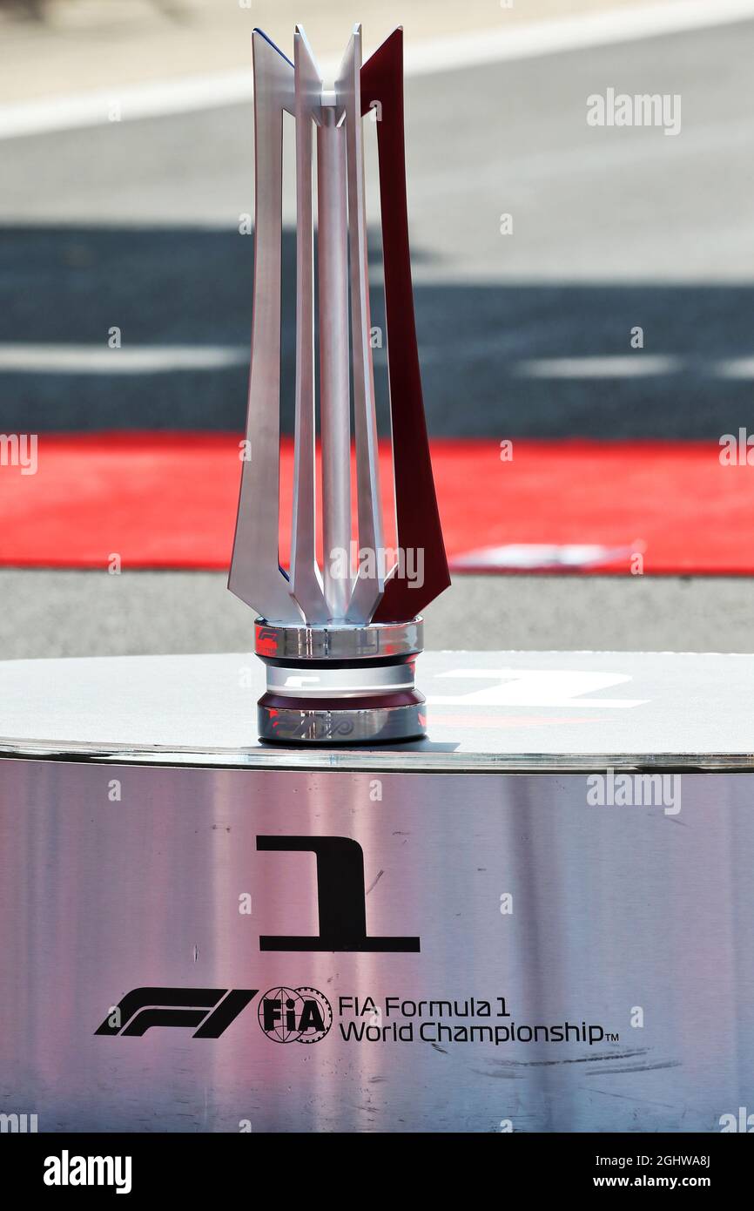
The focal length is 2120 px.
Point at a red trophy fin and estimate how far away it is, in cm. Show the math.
Pixel: (404, 349)
Endpoints: (385, 43), (419, 611)
Apparent size = √((419 - 385)² + (611 - 43)²) = 569 px
Physical size ≈ 40.5 cm
Depth = focal length · physical size / apparent size = 2120 · 40.5 / 569 = 150.9 cm
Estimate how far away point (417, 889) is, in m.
1.37
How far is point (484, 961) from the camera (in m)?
1.36
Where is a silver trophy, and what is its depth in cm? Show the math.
Pixel: (360, 578)
Endpoints: (301, 30), (345, 742)
Apparent size = √((345 - 301)² + (742 - 30)²) = 713 px
Physical size ≈ 50.7 cm
Depth = focal length · physical size / apparent size = 2120 · 50.7 / 713 = 150.7 cm
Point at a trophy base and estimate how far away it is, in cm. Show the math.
Pixel: (340, 683)
Endpoints: (267, 682), (413, 685)
Apparent size = √((413 - 267)² + (685 - 682)²) = 146 px
Physical size ≈ 10.0 cm
Depth = focal length · physical size / apparent size = 2120 · 10.0 / 146 = 145.2 cm
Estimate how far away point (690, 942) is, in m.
1.35
